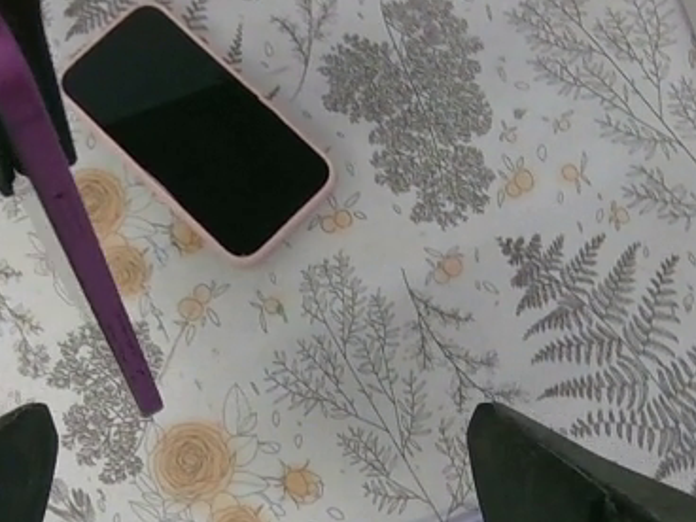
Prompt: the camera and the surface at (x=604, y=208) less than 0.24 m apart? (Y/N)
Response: N

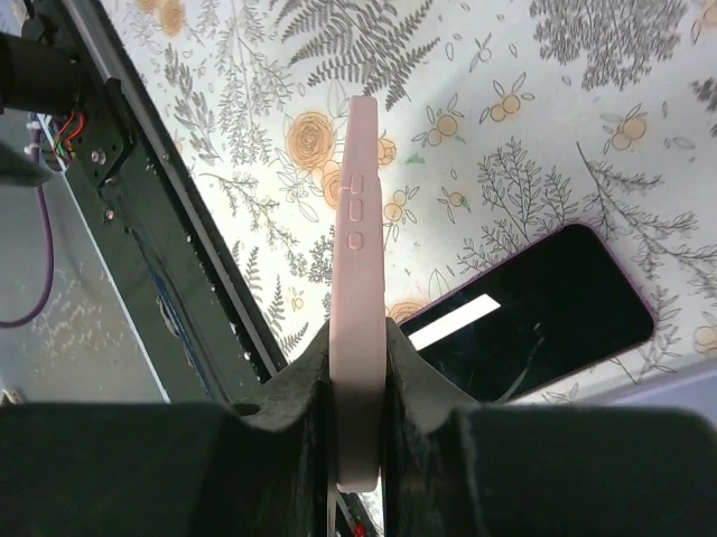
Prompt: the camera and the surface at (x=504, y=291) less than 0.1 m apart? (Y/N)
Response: N

